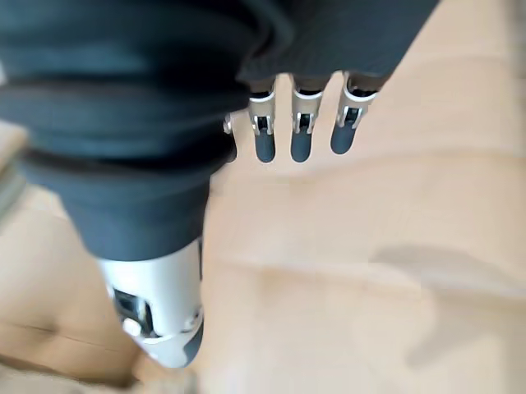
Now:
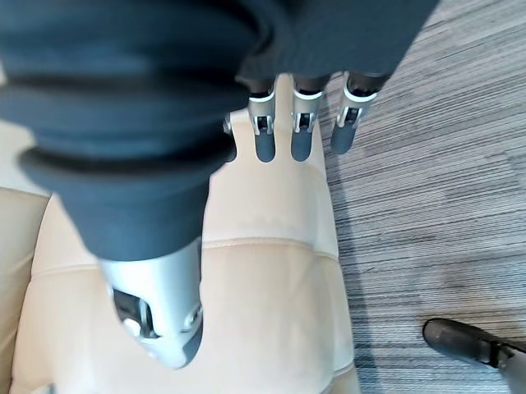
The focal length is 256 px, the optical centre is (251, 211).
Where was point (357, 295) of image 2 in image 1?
out of view
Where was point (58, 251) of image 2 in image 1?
[229, 246]
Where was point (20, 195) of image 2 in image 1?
hidden
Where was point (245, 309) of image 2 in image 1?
out of view
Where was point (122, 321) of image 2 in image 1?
on the gripper
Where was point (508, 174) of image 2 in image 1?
out of view
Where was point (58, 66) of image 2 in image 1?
on the gripper
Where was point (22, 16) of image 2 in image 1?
on the gripper
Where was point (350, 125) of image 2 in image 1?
on the gripper
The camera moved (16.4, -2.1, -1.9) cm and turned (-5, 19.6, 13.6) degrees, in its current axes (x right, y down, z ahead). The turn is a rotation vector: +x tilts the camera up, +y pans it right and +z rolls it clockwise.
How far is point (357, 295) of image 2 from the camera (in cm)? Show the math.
Same point in image 1: out of view, so can't triangulate
Estimated depth ≈ 59.2 cm
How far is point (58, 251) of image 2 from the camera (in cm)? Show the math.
Same point in image 1: (229, 246)
Lens distortion: small
Without the rotation = (229, 246) rotated by (5, -19.6, -13.6) degrees = (143, 241)
Disparity in x = 143 − 58 = 85 px
Pixels from centre = 143 − 251 = -108 px
Depth = (focal length × move right − pixels from centre × move ahead) ÷ disparity = (256 × 16.4 − (-108) × (-1.9)) ÷ 85 = (4198.4 − 205.2) ÷ 85 = 3993.2 ÷ 85 = 47.0 cm
